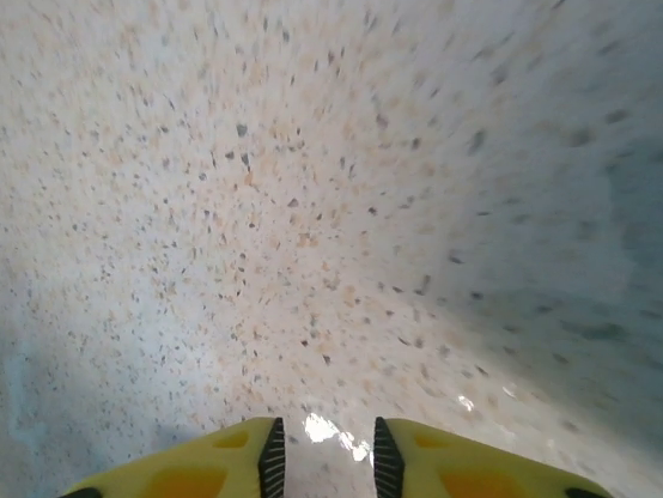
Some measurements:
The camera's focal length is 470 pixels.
The image puts the point at column 194, row 406 at a depth of 6.6 inches.
In the depth comparison of the point at column 99, row 461 and the point at column 429, row 404, the closer one is the point at column 429, row 404.
In the comparison between the point at column 244, row 172 and the point at column 418, row 274, the closer to the camera is the point at column 418, row 274.
The vector from the point at column 418, row 274 to the point at column 99, row 461 has a length of 7.4 inches.
The point at column 324, row 490 and the point at column 661, row 468 differ in depth, and the closer of them is the point at column 661, row 468.
